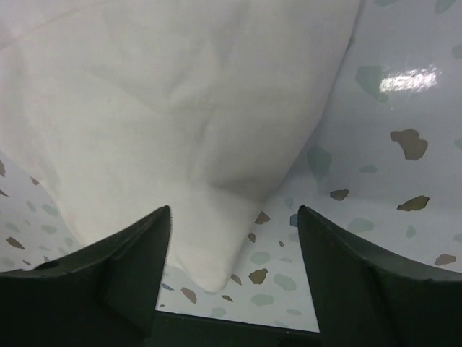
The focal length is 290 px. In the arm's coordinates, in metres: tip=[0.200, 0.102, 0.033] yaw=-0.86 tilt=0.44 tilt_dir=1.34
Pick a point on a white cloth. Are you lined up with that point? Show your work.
White cloth: at (141, 105)
Where the gripper would land: (246, 186)
Error right in the picture ~ -0.061 m
Error up in the picture ~ 0.046 m
Picture right, in the arm's axes = (cos(yaw), sin(yaw)) = (cos(-0.86), sin(-0.86)) = (0.652, -0.758)
Picture up, in the arm's axes = (-sin(yaw), cos(yaw)) = (0.758, 0.652)
Move = error right * picture right + error up * picture up = -0.061 * (0.652, -0.758) + 0.046 * (0.758, 0.652) = (-0.005, 0.076) m
Goal = tip + move = (0.200, 0.102) + (-0.005, 0.076) = (0.195, 0.178) m
Distance to move = sqrt((-0.005)**2 + 0.076**2) = 0.076 m
Lined up (within 0.02 m)? 0.076 >= 0.02, so no
